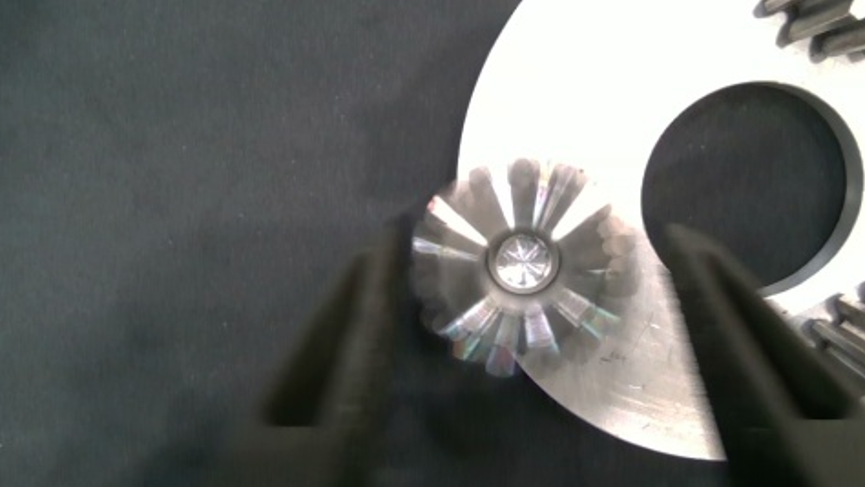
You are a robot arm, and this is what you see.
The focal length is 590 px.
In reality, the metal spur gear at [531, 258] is 2.0 inches wide.
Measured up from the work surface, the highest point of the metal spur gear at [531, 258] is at 1.1 inches.
